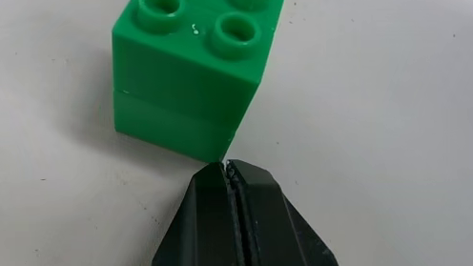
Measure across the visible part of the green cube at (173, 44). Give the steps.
Actual size ≈ 3.3 cm
Opposite edges: (115, 23), (261, 76)
Apparent size = √((261 - 115)² + (76 - 23)²) = 155 px
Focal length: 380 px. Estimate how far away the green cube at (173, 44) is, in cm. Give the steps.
Depth = focal length · actual size / apparent size = 380 · 3.3 / 155 = 8.1 cm
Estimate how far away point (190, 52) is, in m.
0.079
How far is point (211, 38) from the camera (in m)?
0.081
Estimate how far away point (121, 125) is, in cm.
10.4
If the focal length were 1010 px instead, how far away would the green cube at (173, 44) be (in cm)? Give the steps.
Depth = focal length · actual size / apparent size = 1010 · 3.3 / 155 = 21.5 cm
